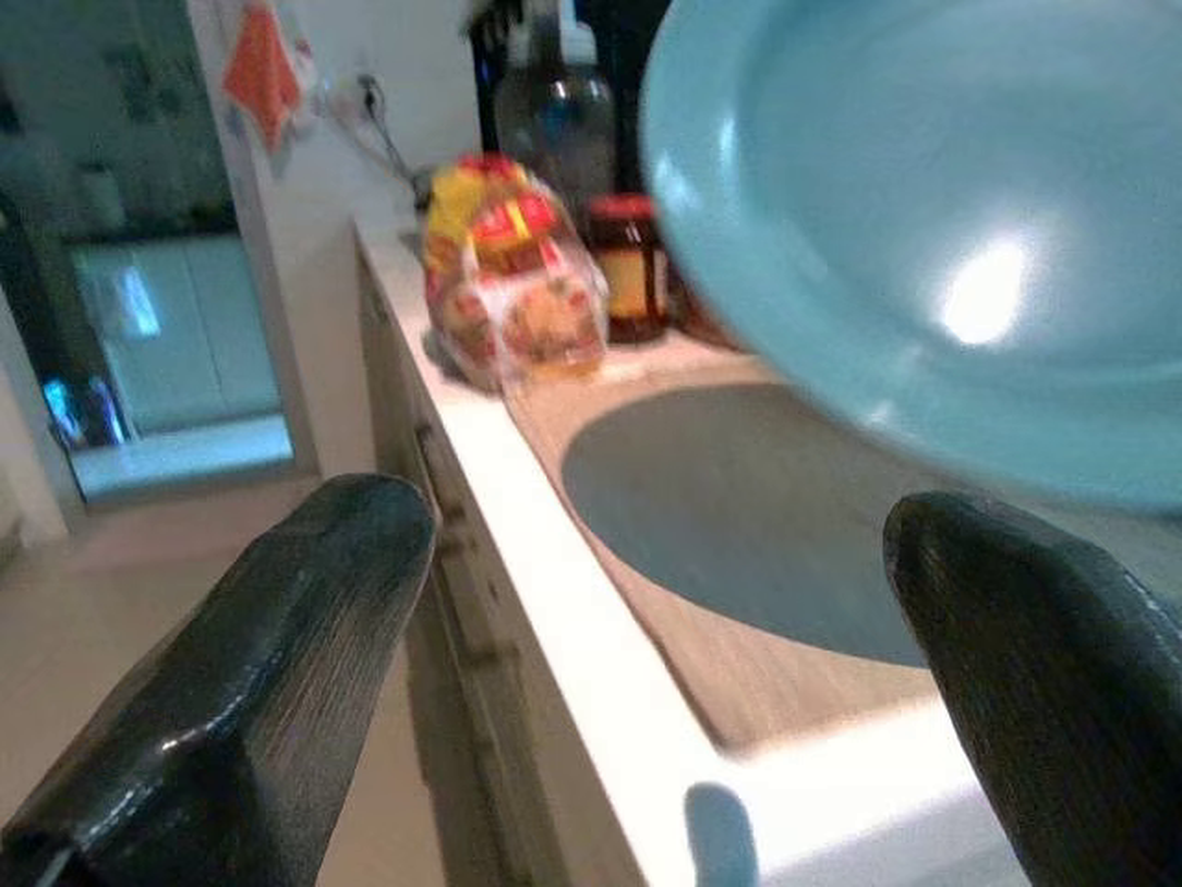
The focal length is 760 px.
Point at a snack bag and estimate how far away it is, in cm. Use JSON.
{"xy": [514, 285], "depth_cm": 46.8}
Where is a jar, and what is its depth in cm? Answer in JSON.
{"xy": [625, 241], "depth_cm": 54.0}
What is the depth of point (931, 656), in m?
0.09
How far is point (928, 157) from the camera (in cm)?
22.6
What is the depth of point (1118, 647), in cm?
6.3
